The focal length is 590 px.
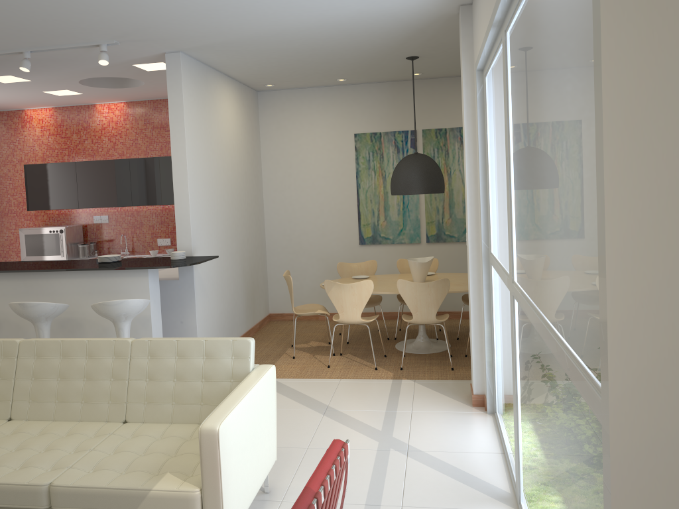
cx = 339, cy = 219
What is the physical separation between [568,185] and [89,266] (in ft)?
15.2

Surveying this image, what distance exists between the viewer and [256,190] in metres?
7.87

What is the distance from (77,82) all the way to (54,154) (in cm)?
214

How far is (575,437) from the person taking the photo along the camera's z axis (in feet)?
5.94

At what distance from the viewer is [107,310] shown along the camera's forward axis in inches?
182

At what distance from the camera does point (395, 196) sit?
7.84 meters

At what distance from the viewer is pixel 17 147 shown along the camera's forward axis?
343 inches

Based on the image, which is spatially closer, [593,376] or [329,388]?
[593,376]

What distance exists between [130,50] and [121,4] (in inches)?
54.6

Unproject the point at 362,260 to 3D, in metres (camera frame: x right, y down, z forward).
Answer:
(0.31, 0.56, 7.99)

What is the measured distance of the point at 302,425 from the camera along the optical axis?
4524 mm

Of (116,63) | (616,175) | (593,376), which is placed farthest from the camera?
(116,63)

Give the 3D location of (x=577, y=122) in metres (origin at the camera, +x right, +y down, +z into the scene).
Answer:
(0.67, -0.27, 1.64)

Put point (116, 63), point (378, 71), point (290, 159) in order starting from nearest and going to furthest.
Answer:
1. point (116, 63)
2. point (378, 71)
3. point (290, 159)

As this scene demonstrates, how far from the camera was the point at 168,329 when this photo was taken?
5.83 meters

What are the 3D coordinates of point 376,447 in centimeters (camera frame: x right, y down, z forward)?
(26, 158, 409)

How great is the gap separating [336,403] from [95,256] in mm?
5014

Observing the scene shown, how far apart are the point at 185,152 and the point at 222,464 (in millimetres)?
3579

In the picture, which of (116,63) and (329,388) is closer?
(329,388)

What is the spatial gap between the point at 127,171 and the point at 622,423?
785 cm

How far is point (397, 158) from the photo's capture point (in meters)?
7.81

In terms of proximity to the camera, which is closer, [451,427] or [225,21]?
[451,427]

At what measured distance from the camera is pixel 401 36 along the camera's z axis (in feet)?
18.0
